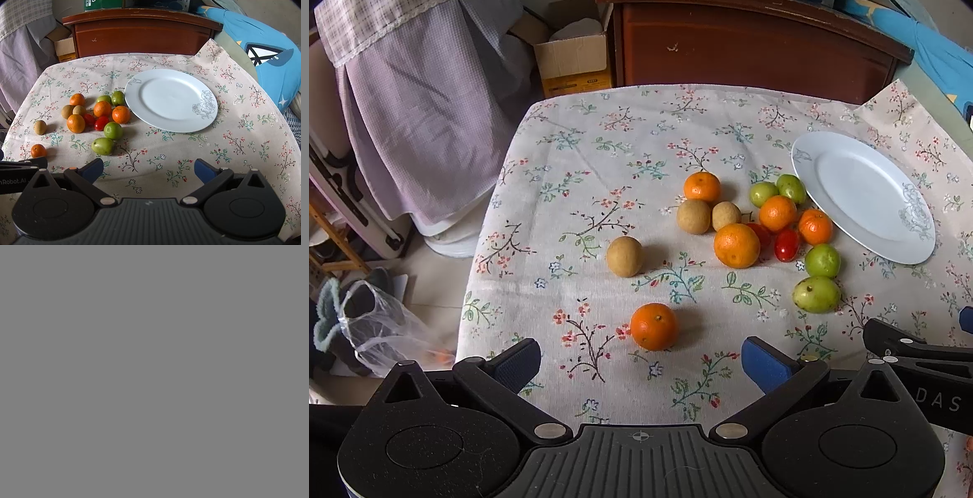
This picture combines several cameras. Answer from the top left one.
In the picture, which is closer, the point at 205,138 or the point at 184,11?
the point at 205,138

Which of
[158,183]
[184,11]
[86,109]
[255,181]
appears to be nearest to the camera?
[255,181]

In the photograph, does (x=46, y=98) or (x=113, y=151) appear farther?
(x=46, y=98)

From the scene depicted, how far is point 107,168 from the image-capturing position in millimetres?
194

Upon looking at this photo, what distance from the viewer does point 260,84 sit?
0.22 metres

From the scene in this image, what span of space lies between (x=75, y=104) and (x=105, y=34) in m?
0.25

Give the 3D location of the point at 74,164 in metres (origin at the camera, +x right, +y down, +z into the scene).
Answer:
(-0.115, 0.058, 0.192)

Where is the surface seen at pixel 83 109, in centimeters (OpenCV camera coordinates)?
(-12.0, -3.2, 24.0)

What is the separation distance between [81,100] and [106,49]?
0.23 meters

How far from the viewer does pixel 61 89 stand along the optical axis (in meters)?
0.30

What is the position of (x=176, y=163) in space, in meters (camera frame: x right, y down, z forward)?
(0.043, 0.056, 0.208)

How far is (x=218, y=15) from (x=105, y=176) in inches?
21.82

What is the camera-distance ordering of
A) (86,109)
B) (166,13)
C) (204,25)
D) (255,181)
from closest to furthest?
(255,181) < (86,109) < (166,13) < (204,25)

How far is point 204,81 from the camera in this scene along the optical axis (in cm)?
34.7

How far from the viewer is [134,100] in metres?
0.27

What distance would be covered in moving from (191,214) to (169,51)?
465 millimetres

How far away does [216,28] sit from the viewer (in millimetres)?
325

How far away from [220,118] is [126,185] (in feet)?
0.75

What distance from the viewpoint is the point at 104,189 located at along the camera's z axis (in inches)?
6.82

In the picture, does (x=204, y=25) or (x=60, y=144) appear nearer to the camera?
(x=60, y=144)

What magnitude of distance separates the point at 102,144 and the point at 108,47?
33.6 centimetres

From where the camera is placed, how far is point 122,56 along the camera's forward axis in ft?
1.29

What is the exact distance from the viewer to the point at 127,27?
33.2cm
